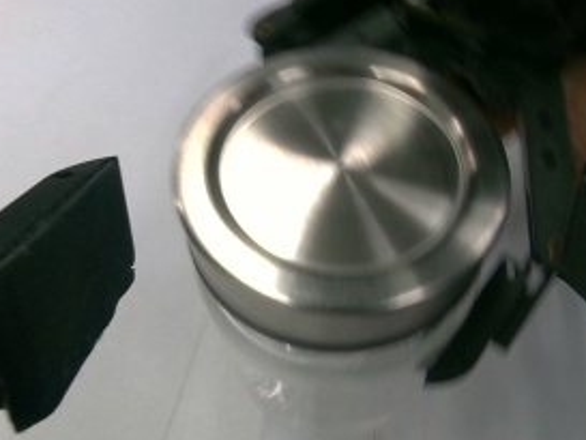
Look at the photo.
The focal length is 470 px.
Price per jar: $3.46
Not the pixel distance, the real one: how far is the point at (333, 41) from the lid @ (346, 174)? Approx. 6.5 cm
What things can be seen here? A clear container with a silver metal lid, black gripper parts, some blurry dark equipment and a pale surface.
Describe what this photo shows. A clear container with a round, shiny metal lid stands on a pale surface, seen from above. Dark gripper parts show on the left and right, and more dark equipment is blurred at the top right.
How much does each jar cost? $3.46
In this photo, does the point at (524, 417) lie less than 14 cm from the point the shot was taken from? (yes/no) No
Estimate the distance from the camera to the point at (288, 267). Approx. 8.9 cm
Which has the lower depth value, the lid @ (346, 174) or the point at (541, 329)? The lid @ (346, 174)
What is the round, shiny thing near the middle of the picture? A metal lid
